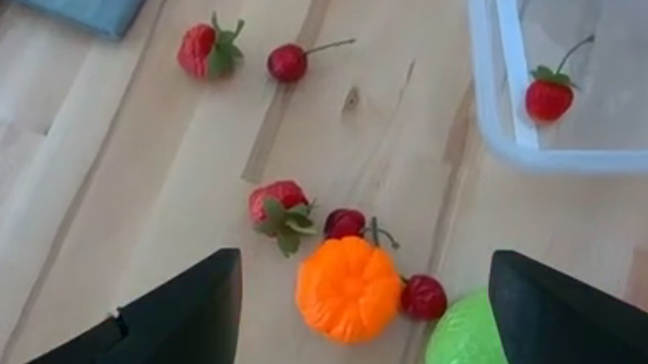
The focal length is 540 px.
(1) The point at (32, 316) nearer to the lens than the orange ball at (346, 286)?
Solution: No
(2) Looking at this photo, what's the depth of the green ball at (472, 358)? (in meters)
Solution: About 0.246 meters from the camera.
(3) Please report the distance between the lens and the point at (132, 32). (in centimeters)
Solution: Around 35.7 centimeters.
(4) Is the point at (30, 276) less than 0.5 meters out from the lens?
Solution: Yes
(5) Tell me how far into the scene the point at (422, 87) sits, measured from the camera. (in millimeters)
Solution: Its depth is about 326 millimeters.
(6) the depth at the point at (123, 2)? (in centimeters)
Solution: I'd estimate 35.0 centimeters.
